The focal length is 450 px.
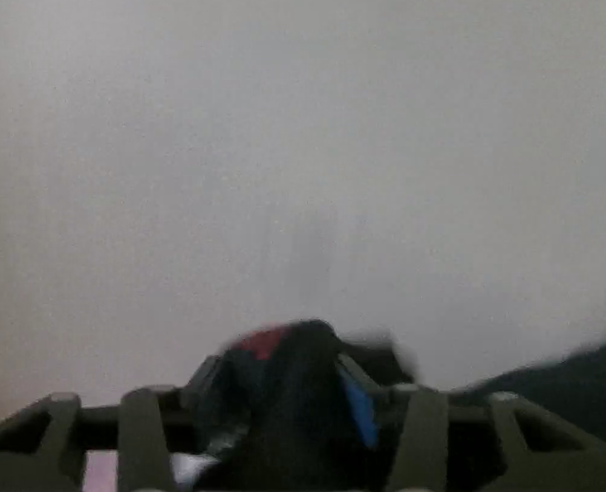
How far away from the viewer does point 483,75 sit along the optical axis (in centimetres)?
31.0

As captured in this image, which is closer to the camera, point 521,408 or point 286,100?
point 521,408

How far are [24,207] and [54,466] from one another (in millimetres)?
343

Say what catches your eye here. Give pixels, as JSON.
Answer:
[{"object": "bunched dark garment", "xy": [294, 402]}]

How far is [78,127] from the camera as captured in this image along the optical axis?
1.040ft

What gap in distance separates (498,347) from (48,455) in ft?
1.254

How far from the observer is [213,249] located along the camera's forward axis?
13.60 inches

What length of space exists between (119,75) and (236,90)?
0.305 ft

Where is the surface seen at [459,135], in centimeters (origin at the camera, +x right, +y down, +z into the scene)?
(12.0, -8.5, 32.2)

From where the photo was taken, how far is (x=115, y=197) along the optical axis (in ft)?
1.092

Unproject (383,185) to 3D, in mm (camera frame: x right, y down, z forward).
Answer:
(61, -45, 333)

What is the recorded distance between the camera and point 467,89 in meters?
0.313

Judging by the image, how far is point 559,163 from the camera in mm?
327

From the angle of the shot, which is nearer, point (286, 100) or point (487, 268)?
point (286, 100)

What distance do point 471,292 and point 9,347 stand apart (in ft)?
1.418

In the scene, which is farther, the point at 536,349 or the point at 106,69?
the point at 536,349

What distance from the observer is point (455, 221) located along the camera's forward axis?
13.38 inches

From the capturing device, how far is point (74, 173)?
0.327 meters
